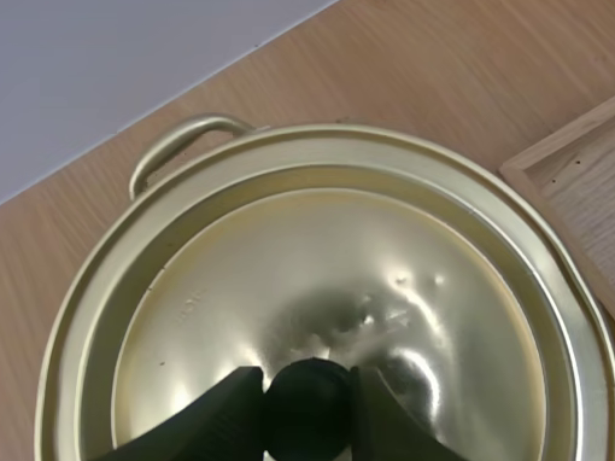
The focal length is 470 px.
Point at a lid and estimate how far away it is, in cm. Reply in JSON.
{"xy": [355, 245], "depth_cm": 14.7}
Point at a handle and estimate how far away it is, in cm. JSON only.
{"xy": [183, 135], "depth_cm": 15.9}
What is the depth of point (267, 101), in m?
0.267
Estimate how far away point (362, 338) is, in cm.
14.4
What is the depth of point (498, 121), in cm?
24.5
